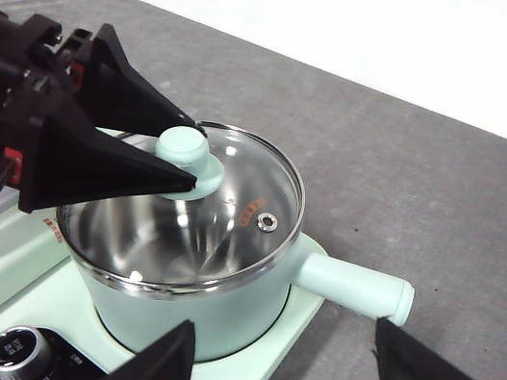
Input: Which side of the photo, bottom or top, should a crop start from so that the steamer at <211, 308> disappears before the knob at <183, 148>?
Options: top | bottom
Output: bottom
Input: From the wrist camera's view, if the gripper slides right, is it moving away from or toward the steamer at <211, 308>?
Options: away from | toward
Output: away from
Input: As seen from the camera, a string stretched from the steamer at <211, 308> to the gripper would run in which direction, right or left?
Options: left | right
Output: right
